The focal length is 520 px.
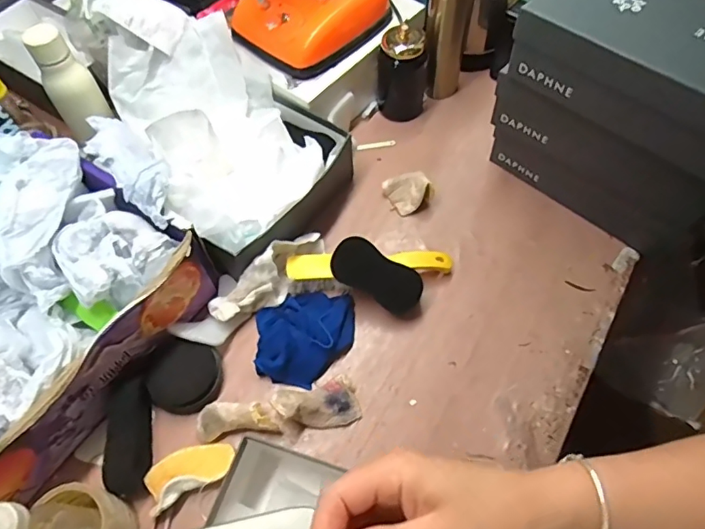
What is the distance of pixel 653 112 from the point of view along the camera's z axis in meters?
0.548

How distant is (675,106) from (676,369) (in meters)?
0.566

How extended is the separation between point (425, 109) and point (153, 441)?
0.668 metres

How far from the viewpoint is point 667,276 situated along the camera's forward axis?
1.084m

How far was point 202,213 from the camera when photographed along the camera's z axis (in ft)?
2.153

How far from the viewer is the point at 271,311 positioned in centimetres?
69.9

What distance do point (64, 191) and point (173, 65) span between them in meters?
0.265

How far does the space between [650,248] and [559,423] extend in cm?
29.0

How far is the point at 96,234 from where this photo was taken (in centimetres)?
64.1

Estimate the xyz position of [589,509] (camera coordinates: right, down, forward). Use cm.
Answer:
(12.8, 13.3, 28.2)

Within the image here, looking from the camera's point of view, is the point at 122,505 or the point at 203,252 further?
the point at 203,252

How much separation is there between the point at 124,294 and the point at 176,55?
377 millimetres

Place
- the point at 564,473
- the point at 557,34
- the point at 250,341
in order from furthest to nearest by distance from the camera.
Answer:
the point at 250,341 > the point at 557,34 > the point at 564,473

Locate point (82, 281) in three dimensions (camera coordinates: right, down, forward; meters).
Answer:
(-0.304, 0.019, 0.587)

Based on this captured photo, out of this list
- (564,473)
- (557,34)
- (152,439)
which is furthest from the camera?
(152,439)

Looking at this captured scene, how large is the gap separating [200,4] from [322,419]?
82.8 cm

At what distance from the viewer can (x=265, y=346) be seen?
0.672m

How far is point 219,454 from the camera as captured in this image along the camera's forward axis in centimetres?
61.1

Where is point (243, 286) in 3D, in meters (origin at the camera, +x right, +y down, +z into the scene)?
(-0.144, 0.029, 0.689)

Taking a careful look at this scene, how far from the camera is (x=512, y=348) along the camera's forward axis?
689 mm

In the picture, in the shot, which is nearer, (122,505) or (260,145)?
(122,505)

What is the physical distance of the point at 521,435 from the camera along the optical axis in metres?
0.622

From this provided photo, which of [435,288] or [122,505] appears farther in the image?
[435,288]
